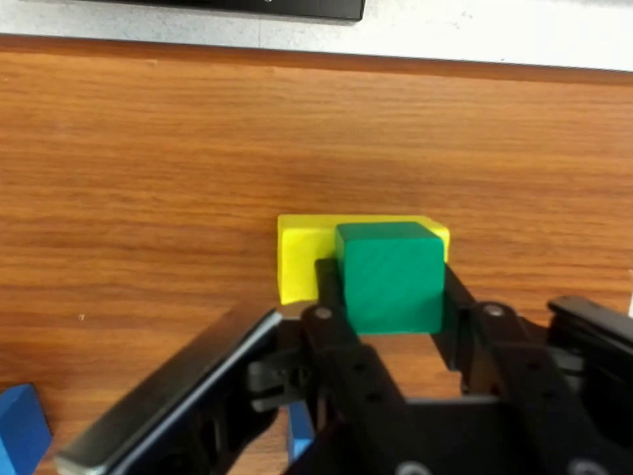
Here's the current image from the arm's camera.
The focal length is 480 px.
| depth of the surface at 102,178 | 7.8 inches |
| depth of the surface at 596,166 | 8.9 inches |
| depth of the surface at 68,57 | 7.3 inches |
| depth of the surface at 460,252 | 8.9 inches |
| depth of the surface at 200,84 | 7.6 inches |
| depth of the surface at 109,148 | 7.7 inches |
